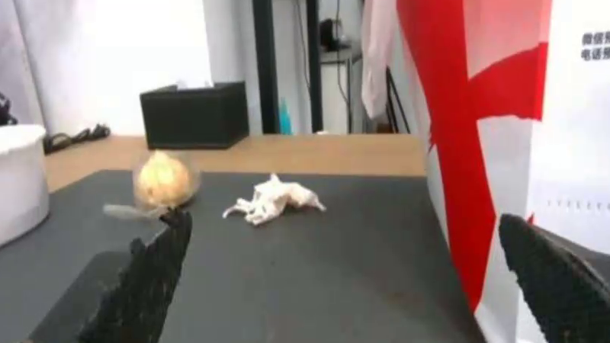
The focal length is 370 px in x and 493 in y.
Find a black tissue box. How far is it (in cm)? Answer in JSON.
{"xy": [190, 117], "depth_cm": 79.9}
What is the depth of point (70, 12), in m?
0.934
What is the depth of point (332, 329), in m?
0.318
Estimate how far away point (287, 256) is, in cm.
41.9
